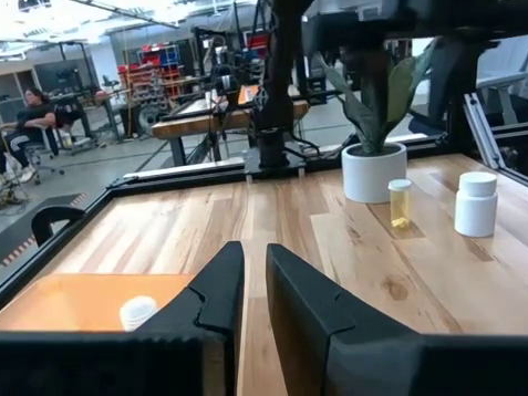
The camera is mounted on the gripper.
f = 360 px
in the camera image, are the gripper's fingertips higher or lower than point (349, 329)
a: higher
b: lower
a
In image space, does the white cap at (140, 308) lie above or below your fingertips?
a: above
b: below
b
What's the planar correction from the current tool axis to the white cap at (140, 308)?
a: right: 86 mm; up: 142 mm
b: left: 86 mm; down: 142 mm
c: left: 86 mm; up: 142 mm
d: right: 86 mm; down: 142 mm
b
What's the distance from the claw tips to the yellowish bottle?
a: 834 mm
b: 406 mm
b
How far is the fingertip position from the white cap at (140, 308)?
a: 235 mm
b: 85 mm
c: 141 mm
a
